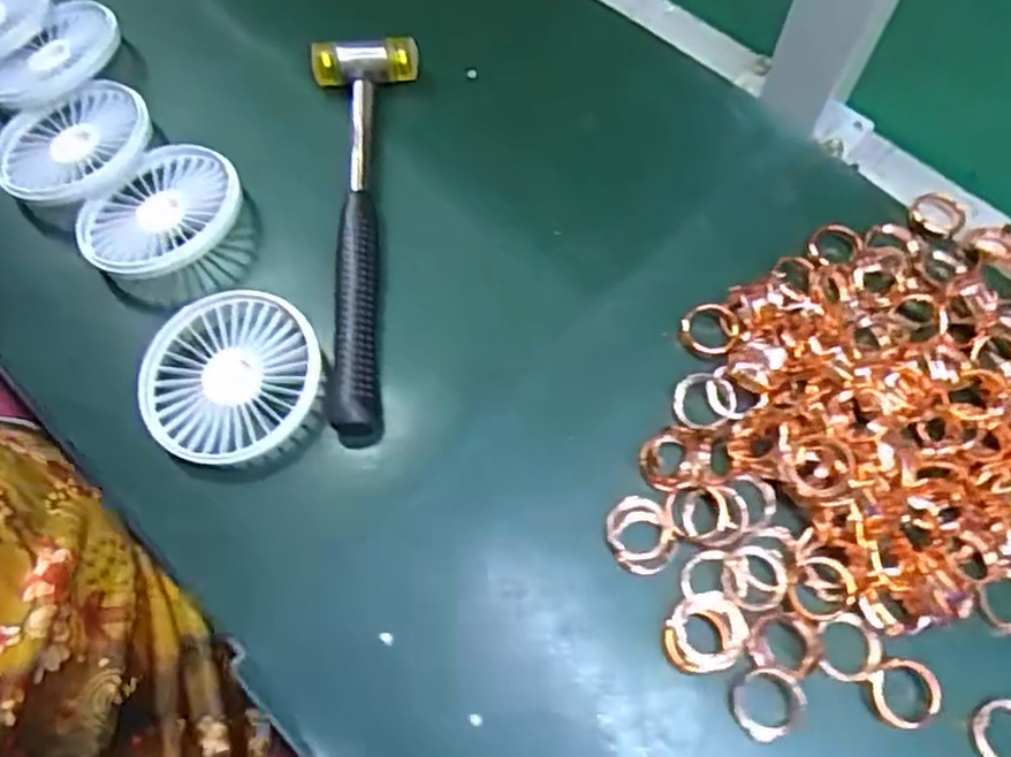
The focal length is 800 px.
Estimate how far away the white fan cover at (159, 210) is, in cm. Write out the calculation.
Endpoints: (97, 268), (229, 160)
Physical size ~ 9.1 cm
Size in pixels = sqrt((229 - 97)**2 + (268 - 160)**2) = 171 px
Distance from the camera = focal length * physical size / size in pixels = 800 * 9.1 / 171 = 42.6 cm
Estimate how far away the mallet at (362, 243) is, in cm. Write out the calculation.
Endpoints: (359, 41), (375, 443)
Physical size ~ 21.7 cm
Size in pixels = sqrt((375 - 359)**2 + (443 - 41)**2) = 402 px
Distance from the camera = focal length * physical size / size in pixels = 800 * 21.7 / 402 = 43.2 cm
